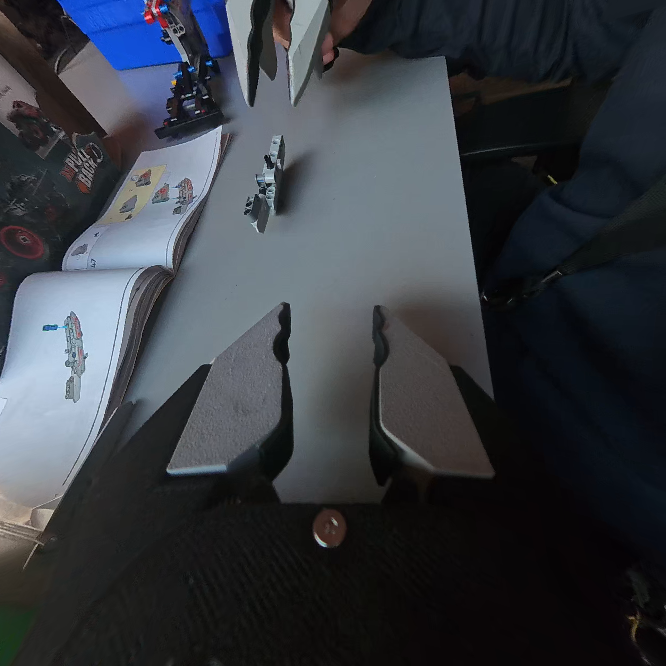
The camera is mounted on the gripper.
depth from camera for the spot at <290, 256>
22.3 cm.
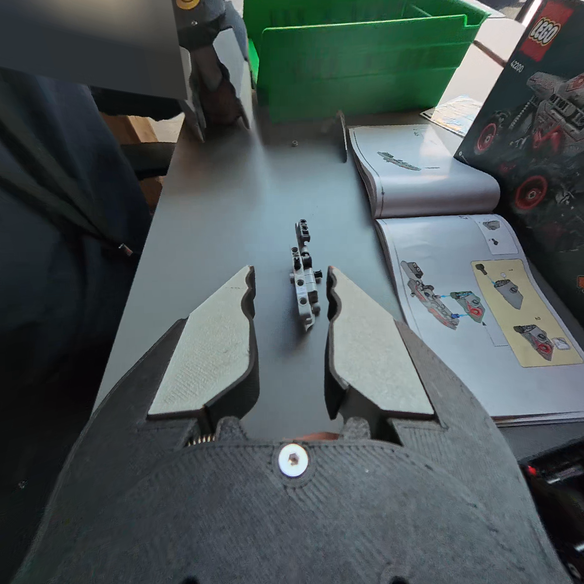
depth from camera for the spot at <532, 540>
4.3 cm.
